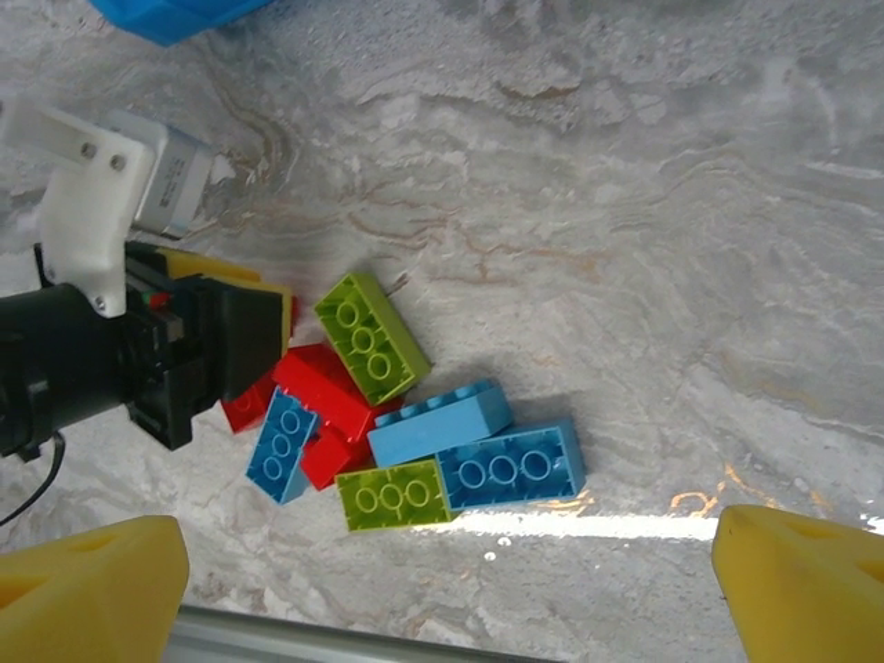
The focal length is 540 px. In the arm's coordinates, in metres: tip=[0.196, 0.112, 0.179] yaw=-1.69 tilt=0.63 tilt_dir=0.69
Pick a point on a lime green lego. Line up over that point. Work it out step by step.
Lime green lego: pixel (379, 351)
Going straight down, the gripper lands at: (622, 399)
Gap right in the picture ≈ -0.116 m
Gap up in the picture ≈ 0.022 m
Picture right, in the arm's axes = (cos(yaw), sin(yaw)) = (cos(-1.69), sin(-1.69)) = (-0.119, -0.993)
Picture up, in the arm's axes = (-sin(yaw), cos(yaw)) = (0.993, -0.119)
Move = gap right × picture right + gap up × picture up = -0.116 × (-0.119, -0.993) + 0.022 × (0.993, -0.119) = (0.036, 0.113) m
New position = tip + move = (0.196, 0.112) + (0.036, 0.113) = (0.232, 0.225) m
Distance to move = √(0.036² + 0.113²) = 0.119 m
Lined up already (within 0.02 m)? 0.119 ≥ 0.02, so no
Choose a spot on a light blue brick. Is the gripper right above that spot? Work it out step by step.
Light blue brick: pixel (464, 415)
Going straight down, the gripper lands at: (622, 399)
Gap right in the picture ≈ -0.064 m
Gap up in the picture ≈ -0.006 m
Picture right, in the arm's axes = (cos(yaw), sin(yaw)) = (cos(-1.69), sin(-1.69)) = (-0.119, -0.993)
Picture up, in the arm's axes = (-sin(yaw), cos(yaw)) = (0.993, -0.119)
Move = gap right × picture right + gap up × picture up = -0.064 × (-0.119, -0.993) + (-0.006) × (0.993, -0.119) = (0.002, 0.064) m
New position = tip + move = (0.196, 0.112) + (0.002, 0.064) = (0.198, 0.176) m
Distance to move = √(0.002² + 0.064²) = 0.064 m
Lined up (within 0.02 m)? 0.064 ≥ 0.02, so no
